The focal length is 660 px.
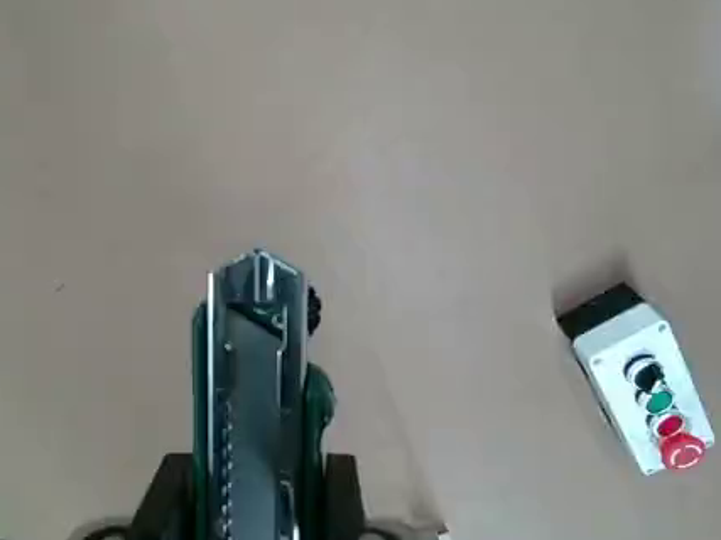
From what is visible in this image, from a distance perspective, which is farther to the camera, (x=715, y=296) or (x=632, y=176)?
(x=715, y=296)

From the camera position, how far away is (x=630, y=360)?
0.57m

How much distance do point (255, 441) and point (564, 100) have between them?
1.477ft

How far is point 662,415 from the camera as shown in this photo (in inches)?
23.50

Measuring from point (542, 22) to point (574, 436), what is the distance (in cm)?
41.6

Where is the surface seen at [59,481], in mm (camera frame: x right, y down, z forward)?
(-293, 207, 610)

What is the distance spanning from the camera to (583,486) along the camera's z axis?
2.407 ft

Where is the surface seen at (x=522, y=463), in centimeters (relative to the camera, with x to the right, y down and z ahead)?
(16.8, 20.3, 70.1)

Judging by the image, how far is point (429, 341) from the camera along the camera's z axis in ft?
1.99

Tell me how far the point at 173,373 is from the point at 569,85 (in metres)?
0.41

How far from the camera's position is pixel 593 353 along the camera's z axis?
570 millimetres

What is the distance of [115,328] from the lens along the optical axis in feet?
1.78

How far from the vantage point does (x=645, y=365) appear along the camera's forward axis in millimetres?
574

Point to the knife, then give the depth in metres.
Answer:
[249, 436], 0.141 metres

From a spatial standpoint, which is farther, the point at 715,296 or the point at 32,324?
the point at 715,296

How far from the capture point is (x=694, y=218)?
591 mm

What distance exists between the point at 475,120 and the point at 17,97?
33.8 centimetres

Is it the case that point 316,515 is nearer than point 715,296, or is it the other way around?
point 316,515

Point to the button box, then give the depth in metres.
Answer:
(635, 399), 0.589 metres
